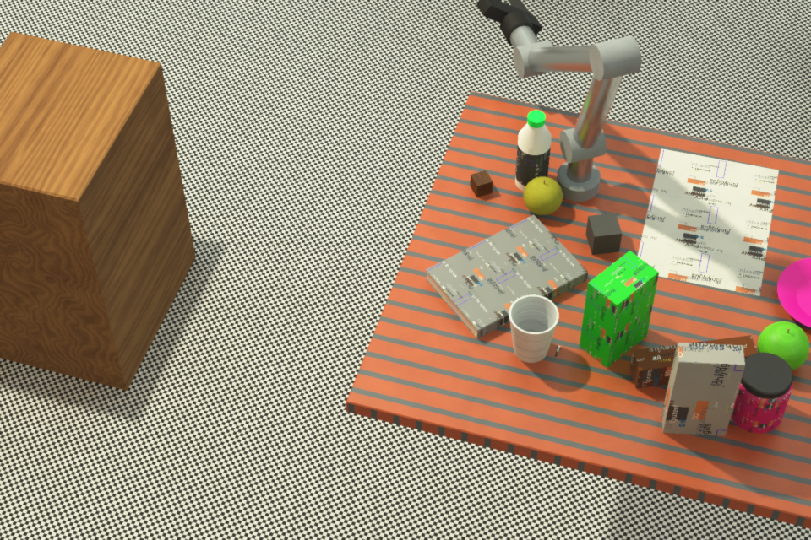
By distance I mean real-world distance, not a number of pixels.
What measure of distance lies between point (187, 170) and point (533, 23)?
134.6 cm

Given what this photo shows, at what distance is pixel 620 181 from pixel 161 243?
122.2 cm

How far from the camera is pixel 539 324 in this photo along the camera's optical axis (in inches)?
94.91

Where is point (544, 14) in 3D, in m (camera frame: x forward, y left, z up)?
(4.253, -0.394, 0.725)

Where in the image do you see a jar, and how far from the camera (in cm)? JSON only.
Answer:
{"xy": [763, 393], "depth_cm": 223.4}

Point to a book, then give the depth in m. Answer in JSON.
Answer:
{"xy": [504, 274], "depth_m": 2.490}

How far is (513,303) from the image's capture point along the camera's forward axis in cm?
236.4

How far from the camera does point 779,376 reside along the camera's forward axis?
2252 mm

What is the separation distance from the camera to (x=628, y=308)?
2309 mm

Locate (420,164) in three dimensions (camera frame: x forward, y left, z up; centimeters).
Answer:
(388.2, -3.8, 27.2)

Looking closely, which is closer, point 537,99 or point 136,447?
point 136,447

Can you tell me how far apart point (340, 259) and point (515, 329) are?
138.5 cm

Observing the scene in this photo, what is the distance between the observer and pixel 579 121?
2484 millimetres

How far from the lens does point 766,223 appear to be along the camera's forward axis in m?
2.590

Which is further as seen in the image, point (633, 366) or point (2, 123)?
point (2, 123)

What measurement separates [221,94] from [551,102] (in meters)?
0.889

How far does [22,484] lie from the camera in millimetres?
3275

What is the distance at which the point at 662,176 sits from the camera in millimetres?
2661

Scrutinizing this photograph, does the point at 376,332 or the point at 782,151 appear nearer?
the point at 376,332
